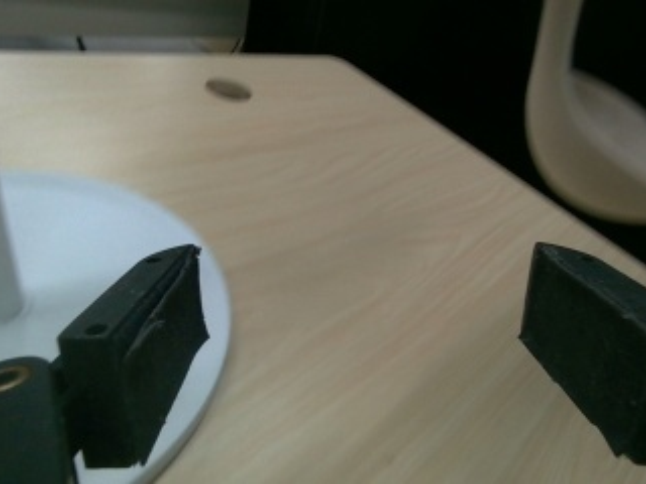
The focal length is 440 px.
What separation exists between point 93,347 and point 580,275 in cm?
8.4

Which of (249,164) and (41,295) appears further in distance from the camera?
(249,164)

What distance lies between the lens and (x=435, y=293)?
0.319 meters

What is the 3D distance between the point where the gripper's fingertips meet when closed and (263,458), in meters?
0.127

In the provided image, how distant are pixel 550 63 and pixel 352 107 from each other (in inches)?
16.18

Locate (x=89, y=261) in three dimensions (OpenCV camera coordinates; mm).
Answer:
(-125, 10, 233)

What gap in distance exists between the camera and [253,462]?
193mm

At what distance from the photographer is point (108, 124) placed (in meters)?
0.351

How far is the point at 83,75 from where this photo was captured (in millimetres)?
395

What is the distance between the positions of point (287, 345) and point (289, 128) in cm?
26.5

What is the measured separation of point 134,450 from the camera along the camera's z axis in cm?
6.7

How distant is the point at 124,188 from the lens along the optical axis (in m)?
0.300

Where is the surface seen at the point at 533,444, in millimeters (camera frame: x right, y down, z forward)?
(119, 115, 247)

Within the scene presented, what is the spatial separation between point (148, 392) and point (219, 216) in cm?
24.5

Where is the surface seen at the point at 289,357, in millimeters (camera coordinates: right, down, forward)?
(-18, 63, 239)

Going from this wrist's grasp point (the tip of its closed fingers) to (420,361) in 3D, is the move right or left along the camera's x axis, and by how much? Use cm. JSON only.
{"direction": "right", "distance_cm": 5.0}

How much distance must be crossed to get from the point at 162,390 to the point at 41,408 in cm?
2.4

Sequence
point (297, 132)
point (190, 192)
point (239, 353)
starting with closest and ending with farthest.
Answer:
point (239, 353) < point (190, 192) < point (297, 132)

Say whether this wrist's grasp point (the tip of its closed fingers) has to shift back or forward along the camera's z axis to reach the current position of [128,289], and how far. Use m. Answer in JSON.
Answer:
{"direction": "back", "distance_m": 0.037}

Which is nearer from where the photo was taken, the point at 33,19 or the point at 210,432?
the point at 210,432

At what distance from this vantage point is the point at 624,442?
6.9 centimetres

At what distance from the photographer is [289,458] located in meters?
0.199

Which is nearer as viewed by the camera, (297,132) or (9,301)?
(9,301)

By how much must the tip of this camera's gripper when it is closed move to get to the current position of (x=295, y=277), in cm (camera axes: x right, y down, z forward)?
(-2.7, 1.6, 17.4)

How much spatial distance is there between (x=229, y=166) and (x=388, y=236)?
14.3 cm

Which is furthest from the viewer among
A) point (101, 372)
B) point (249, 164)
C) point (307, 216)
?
point (249, 164)

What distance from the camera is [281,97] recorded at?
49.4cm
